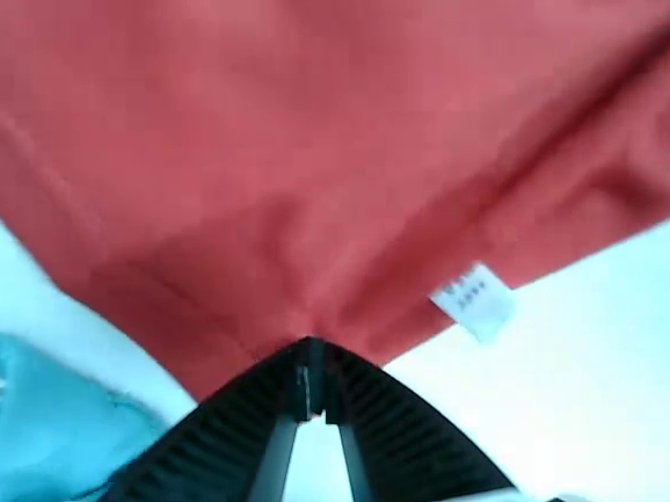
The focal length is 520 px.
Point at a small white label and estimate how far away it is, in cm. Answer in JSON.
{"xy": [474, 299], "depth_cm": 13.7}
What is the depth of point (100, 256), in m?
0.126
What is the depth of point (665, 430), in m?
0.164
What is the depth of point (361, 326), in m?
0.141
